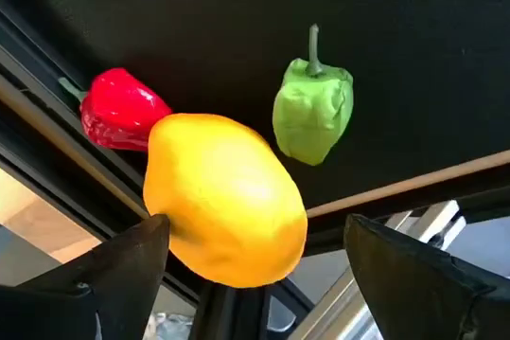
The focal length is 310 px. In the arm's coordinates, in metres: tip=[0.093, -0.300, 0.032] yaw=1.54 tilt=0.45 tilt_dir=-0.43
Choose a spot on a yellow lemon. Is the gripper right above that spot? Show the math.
Yellow lemon: at (226, 199)
Where the gripper would land: (247, 226)
Offset right in the picture: about -0.008 m
Offset up in the picture: about 0.012 m
Picture right, in the arm's axes = (cos(yaw), sin(yaw)) = (cos(1.54), sin(1.54)) = (0.031, 1.000)
Picture up, in the arm's axes = (-sin(yaw), cos(yaw)) = (-1.000, 0.031)
Move = offset right * picture right + offset up * picture up = -0.008 * (0.031, 1.000) + 0.012 * (-1.000, 0.031) = (-0.012, -0.008) m
Target = tip + move = (0.093, -0.300) + (-0.012, -0.008) = (0.081, -0.308) m
Distance to move = sqrt((-0.012)^2 + (-0.008)^2) = 0.014 m
Lined up (within 0.02 m)? 0.014 < 0.02, so yes
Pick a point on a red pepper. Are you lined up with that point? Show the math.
Red pepper: at (117, 112)
Where the gripper would land: (247, 226)
Offset right in the picture: about -0.059 m
Offset up in the picture: about 0.021 m
Picture right, in the arm's axes = (cos(yaw), sin(yaw)) = (cos(1.54), sin(1.54)) = (0.031, 1.000)
Picture up, in the arm's axes = (-sin(yaw), cos(yaw)) = (-1.000, 0.031)
Move = offset right * picture right + offset up * picture up = -0.059 * (0.031, 1.000) + 0.021 * (-1.000, 0.031) = (-0.023, -0.058) m
Target = tip + move = (0.093, -0.300) + (-0.023, -0.058) = (0.070, -0.358) m
Distance to move = sqrt((-0.023)^2 + (-0.058)^2) = 0.062 m
Lined up (within 0.02 m)? 0.062 >= 0.02, so no
